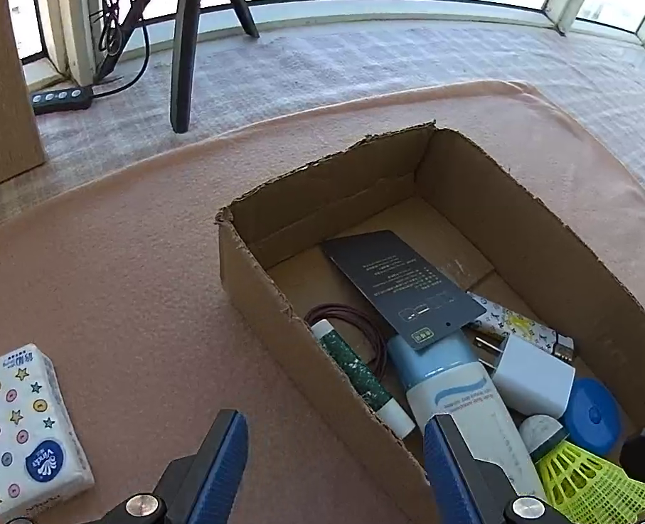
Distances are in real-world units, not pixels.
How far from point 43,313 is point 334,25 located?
47.4 centimetres

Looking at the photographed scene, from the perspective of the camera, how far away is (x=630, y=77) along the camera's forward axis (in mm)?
721

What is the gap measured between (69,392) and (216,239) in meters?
0.128

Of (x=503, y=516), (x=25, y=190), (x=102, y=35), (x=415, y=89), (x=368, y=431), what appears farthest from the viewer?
(x=415, y=89)

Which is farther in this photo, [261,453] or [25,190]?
[25,190]

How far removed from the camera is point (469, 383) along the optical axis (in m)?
0.196

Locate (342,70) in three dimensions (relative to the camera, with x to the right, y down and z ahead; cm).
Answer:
(2.0, -20.2, 42.9)

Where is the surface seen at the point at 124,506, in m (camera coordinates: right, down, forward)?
(-0.040, 0.047, 0.071)

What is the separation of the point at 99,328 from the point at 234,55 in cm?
32.3

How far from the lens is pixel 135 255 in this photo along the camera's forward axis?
9.92 inches

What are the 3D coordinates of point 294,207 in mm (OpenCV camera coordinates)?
(-15, -30, 237)

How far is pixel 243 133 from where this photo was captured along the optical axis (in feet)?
1.086

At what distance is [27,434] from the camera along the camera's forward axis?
153 mm

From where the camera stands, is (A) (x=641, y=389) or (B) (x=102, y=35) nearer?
(A) (x=641, y=389)

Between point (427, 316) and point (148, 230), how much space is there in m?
0.178

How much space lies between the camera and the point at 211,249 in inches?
10.34

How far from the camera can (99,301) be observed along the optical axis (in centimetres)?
22.9

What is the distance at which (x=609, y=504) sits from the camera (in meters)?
0.147

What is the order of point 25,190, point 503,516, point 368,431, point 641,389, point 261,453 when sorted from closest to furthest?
point 503,516 → point 368,431 → point 261,453 → point 641,389 → point 25,190

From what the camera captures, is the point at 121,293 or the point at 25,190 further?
the point at 25,190

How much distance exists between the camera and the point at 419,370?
0.204 m

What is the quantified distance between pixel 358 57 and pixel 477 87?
0.138 m

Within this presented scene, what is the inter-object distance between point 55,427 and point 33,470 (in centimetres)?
2.3
